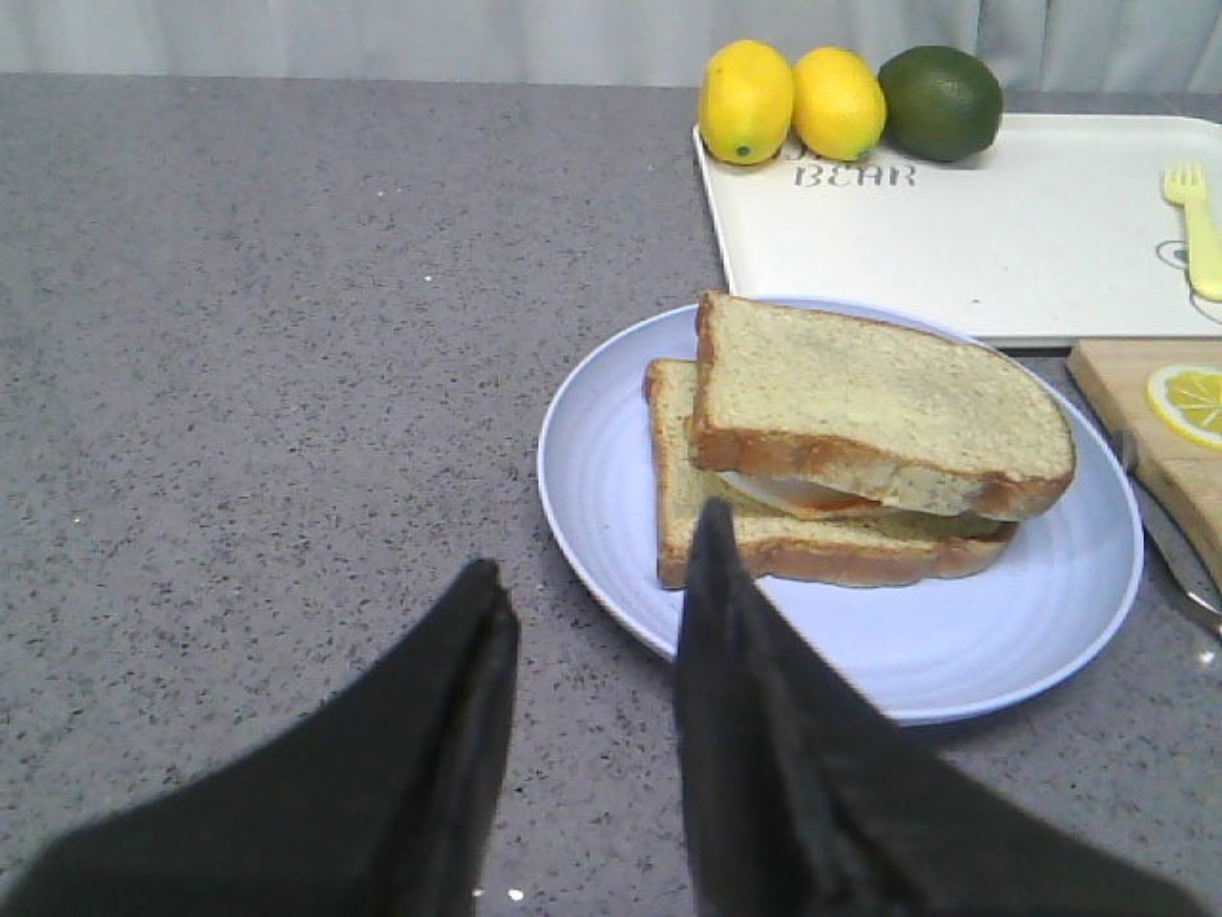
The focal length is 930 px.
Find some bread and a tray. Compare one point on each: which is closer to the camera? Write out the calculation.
Bread: pixel (898, 415), depth ~ 34.5 cm
Tray: pixel (1041, 239), depth ~ 55.4 cm
Depths: 34.5 < 55.4
Closer to the camera: bread
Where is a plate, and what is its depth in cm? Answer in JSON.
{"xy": [940, 650], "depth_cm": 33.1}
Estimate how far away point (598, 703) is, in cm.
31.5
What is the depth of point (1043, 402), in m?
0.371
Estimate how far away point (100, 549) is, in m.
0.360
